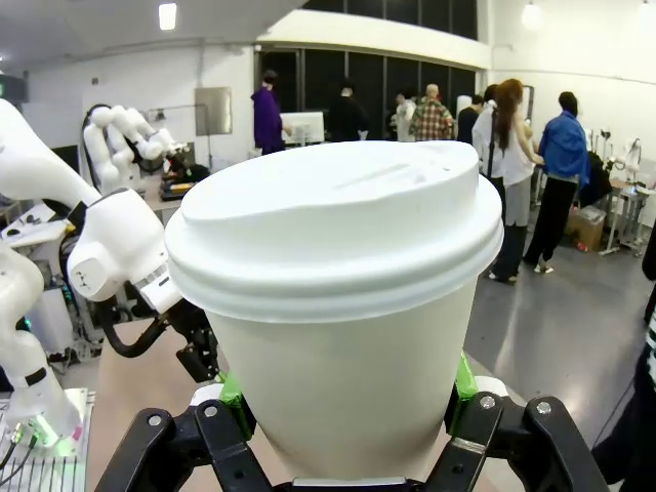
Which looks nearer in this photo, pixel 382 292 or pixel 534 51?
pixel 382 292

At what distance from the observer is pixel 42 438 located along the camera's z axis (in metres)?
0.58

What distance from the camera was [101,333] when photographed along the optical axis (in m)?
2.10

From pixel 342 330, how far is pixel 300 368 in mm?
14

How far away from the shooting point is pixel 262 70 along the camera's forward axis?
5845mm

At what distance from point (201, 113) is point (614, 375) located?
649.6cm

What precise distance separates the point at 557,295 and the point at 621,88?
4423 mm

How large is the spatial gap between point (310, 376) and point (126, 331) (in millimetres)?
912

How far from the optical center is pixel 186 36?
4.86 m

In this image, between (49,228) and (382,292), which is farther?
(49,228)

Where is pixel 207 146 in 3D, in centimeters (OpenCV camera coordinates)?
(-208.6, -186.4, 602.4)

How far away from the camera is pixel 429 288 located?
2.50 inches

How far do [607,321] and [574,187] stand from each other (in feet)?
3.98

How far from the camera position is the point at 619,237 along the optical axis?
3796 mm

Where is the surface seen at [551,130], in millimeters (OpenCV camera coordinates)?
(1994, -1102, 2785)

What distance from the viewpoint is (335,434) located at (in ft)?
0.29

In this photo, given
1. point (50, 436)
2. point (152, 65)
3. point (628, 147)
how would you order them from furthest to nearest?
point (152, 65) > point (628, 147) > point (50, 436)

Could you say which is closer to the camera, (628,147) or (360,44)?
(628,147)

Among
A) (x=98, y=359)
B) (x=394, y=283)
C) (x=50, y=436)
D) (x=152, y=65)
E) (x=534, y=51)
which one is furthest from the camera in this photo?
(x=534, y=51)

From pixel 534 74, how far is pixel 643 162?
10.437 ft

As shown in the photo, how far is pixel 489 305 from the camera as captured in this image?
2693 mm

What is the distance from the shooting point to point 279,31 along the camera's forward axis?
5548 mm

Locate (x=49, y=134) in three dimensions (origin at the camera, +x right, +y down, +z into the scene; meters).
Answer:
(-4.435, -1.899, 4.528)
